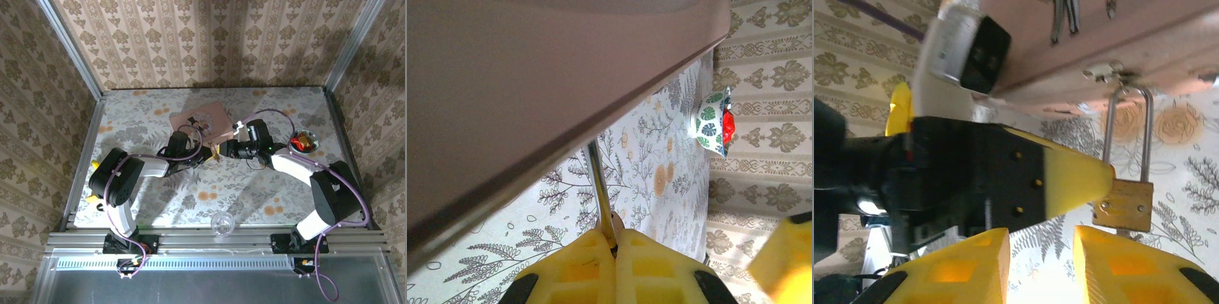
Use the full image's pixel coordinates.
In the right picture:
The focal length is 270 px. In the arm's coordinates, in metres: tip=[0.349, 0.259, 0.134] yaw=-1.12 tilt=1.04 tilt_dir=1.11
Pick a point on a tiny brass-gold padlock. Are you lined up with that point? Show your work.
Tiny brass-gold padlock: at (1124, 206)
Where the gripper would land if it went straight down: (1135, 232)
Error right in the picture ≈ -0.002 m
Error up in the picture ≈ 0.012 m
Picture right, in the arm's axes = (cos(yaw), sin(yaw)) = (cos(-1.12), sin(-1.12)) = (0.436, -0.900)
Picture up, in the arm's axes = (-sin(yaw), cos(yaw)) = (0.900, 0.436)
Move = error right × picture right + error up × picture up = -0.002 × (0.436, -0.900) + 0.012 × (0.900, 0.436) = (0.010, 0.007) m
New position = tip + move = (0.349, 0.259) + (0.010, 0.007) = (0.359, 0.266) m
Length of the move = √(0.010² + 0.007²) = 0.012 m
Lined up (within 0.02 m)? 0.012 < 0.02, so yes
